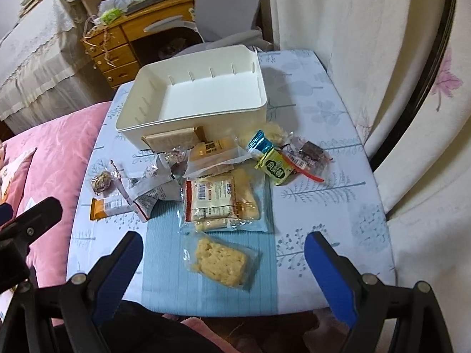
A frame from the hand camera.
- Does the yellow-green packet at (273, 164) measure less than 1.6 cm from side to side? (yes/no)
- No
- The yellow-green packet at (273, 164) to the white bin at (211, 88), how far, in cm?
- The yellow-green packet at (273, 164) and the white bin at (211, 88) sit about 29.3 cm from each other.
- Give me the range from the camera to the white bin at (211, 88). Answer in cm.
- Looking through the camera, the white bin at (211, 88) is about 52.8 cm away.
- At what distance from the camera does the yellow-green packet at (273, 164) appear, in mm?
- In camera coordinates, the yellow-green packet at (273, 164) has a depth of 345 mm.
